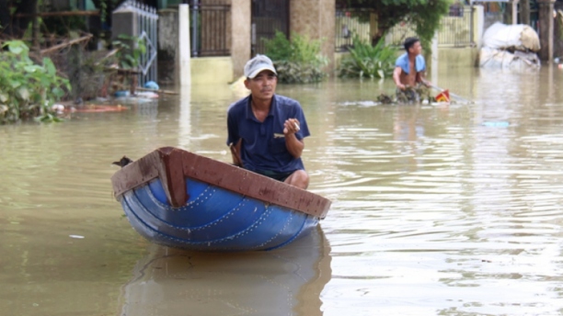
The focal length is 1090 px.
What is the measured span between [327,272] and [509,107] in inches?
443

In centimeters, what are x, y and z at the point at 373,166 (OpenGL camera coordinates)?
(87, -8, -1041)

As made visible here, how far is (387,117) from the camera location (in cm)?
1542

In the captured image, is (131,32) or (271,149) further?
(131,32)

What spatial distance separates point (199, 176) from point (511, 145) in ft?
22.8

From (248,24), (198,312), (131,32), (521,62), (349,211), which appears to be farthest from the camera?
(521,62)

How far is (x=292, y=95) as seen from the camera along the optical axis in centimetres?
2004

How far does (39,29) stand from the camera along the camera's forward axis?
59.3 ft

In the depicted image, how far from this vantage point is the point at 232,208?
5.91m

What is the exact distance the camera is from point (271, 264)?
6.39m

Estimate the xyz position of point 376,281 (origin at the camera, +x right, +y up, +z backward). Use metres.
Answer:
(0.51, -0.66, -5.88)

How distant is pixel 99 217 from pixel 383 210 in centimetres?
206

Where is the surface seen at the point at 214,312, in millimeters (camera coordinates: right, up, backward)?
(-324, -753, -5321)

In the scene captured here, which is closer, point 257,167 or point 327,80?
point 257,167

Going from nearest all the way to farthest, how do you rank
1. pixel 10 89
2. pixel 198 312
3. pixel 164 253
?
1. pixel 198 312
2. pixel 164 253
3. pixel 10 89

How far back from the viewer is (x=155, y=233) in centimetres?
623

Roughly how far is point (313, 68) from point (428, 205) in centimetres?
1659

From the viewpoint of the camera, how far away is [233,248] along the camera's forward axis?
6339mm

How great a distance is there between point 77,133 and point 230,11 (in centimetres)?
1136

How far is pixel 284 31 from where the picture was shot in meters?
27.1

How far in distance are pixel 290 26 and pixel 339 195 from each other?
18.4 metres

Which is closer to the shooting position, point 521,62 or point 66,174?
point 66,174

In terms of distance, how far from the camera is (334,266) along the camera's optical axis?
630 cm
